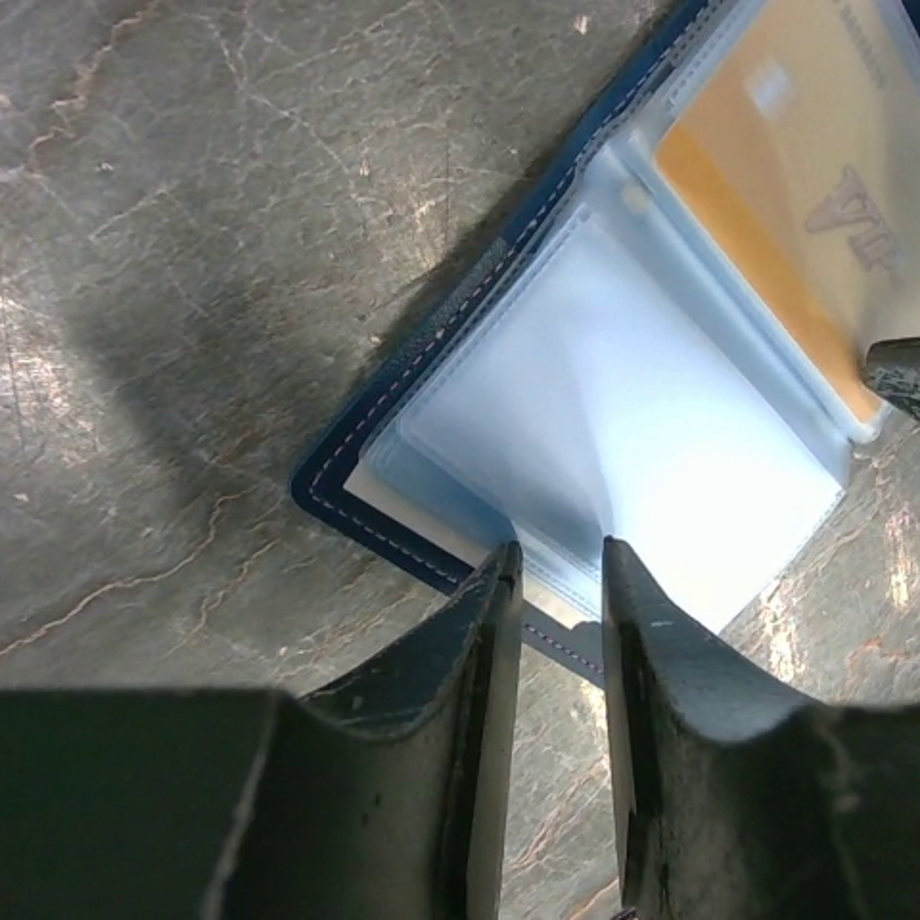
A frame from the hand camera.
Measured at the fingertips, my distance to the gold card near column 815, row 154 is 9.4 centimeters.
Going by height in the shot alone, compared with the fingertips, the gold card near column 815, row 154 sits higher.
